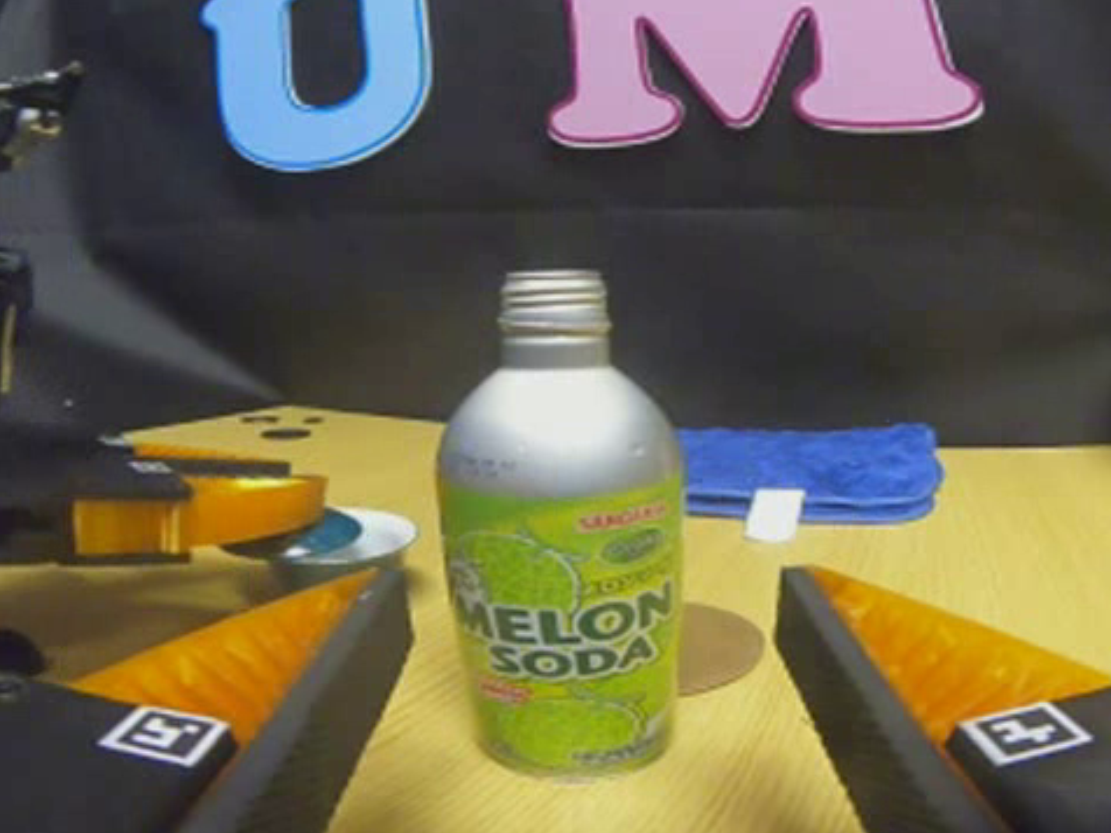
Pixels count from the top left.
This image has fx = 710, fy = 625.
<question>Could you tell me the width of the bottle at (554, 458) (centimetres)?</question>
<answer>6.3 centimetres, roughly.</answer>
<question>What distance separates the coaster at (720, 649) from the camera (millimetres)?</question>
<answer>268 millimetres or so.</answer>
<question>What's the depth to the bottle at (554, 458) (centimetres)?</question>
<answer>Approximately 16.8 centimetres.</answer>
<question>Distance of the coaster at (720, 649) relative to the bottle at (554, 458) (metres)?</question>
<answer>Around 0.164 metres.</answer>
